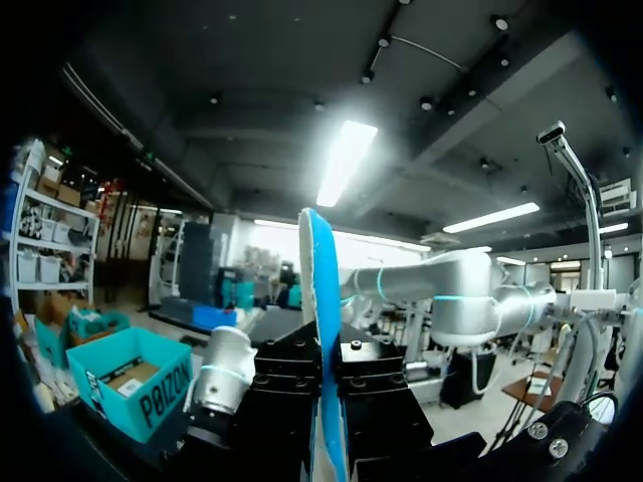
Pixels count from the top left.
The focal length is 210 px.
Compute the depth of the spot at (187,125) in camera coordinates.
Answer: 7.6ft
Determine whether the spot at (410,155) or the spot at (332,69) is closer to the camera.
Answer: the spot at (332,69)
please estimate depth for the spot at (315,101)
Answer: 7.1ft
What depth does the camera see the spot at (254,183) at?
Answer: 14.7ft
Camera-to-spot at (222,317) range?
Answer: 4.4ft
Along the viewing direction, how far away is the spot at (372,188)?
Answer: 12.5ft
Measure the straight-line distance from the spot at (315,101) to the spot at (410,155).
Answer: 4.7ft
